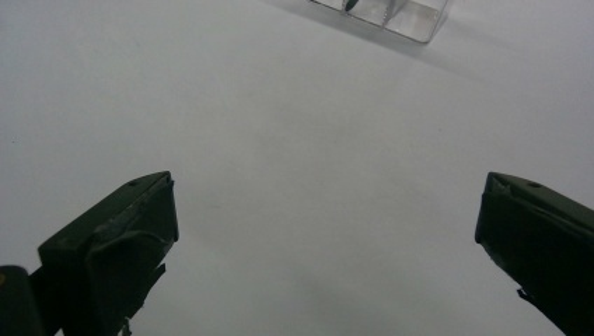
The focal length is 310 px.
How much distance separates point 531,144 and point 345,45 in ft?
0.531

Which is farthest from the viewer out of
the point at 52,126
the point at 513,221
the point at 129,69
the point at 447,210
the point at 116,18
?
the point at 116,18

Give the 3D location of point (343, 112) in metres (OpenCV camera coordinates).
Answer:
(0.035, -0.041, 0.227)

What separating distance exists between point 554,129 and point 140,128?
0.300m

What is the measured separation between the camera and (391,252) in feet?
0.573

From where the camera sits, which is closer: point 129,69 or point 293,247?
point 293,247

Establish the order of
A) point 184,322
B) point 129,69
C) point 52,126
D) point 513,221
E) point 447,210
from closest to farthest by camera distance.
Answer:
point 513,221 < point 184,322 < point 447,210 < point 52,126 < point 129,69

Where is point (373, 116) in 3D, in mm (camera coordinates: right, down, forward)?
(57, -37, 225)

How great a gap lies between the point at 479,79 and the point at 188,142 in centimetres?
23.3

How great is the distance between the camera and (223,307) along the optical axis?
0.159 metres

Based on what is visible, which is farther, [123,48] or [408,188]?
[123,48]

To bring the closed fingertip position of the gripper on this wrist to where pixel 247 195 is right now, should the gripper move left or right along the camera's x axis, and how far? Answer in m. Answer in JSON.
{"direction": "left", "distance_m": 0.040}

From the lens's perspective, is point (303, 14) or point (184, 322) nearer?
point (184, 322)

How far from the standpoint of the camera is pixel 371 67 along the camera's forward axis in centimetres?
25.2

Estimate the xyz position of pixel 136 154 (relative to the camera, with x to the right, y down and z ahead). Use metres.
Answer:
(-0.109, -0.009, 0.208)

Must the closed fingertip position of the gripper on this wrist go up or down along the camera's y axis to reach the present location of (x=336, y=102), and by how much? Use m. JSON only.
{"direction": "up", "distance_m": 0.056}

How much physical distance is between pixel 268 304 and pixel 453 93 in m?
0.205

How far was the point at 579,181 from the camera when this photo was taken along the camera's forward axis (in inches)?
7.82

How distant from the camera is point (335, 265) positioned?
17.1 cm

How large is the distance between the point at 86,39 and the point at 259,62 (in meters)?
0.160

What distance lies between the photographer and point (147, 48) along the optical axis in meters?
0.264

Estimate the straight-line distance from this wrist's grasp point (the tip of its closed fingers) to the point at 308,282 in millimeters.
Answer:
78

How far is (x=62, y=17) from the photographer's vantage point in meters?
0.286

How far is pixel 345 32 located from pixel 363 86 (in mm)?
67

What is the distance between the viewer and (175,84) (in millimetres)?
242

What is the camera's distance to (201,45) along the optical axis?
266 millimetres

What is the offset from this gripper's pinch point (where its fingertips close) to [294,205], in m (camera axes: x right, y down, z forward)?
(-0.010, 0.017, 0.077)
